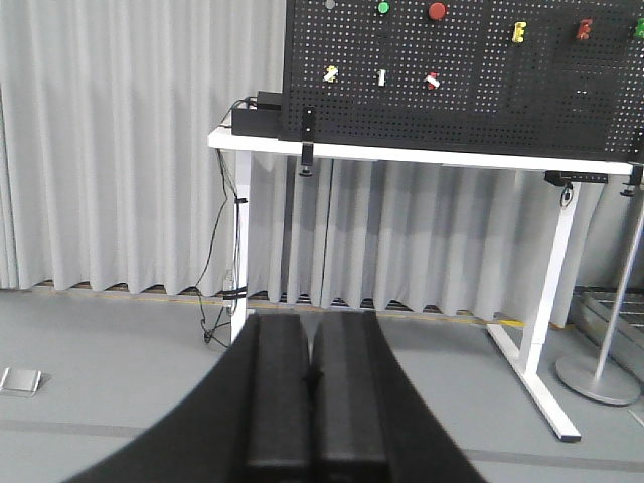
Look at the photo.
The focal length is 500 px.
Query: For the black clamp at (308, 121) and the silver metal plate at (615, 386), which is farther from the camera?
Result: silver metal plate
